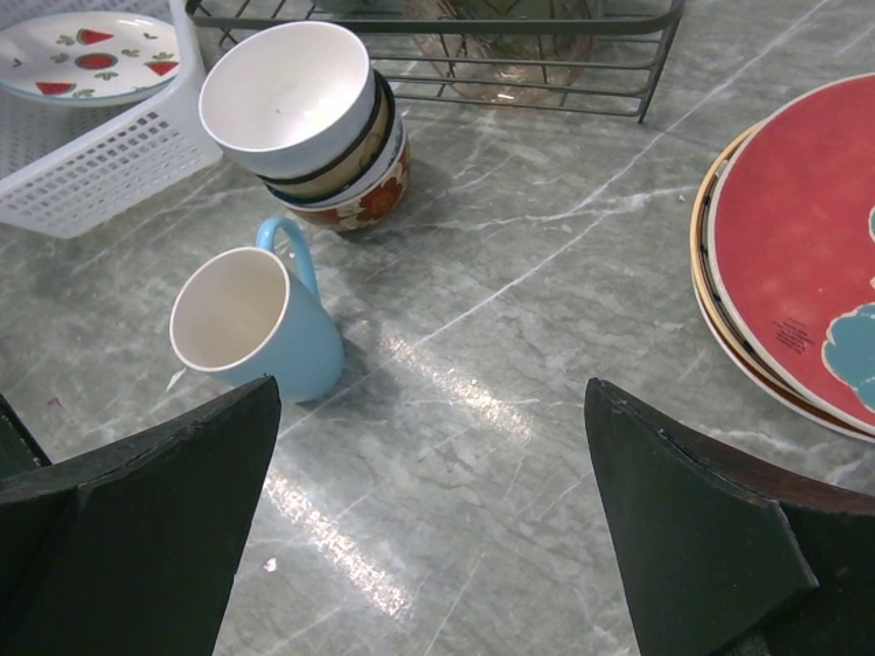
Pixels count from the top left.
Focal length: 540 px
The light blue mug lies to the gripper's left.
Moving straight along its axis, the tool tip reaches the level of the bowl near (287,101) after 28.0cm.
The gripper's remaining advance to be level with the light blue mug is 16.1cm.
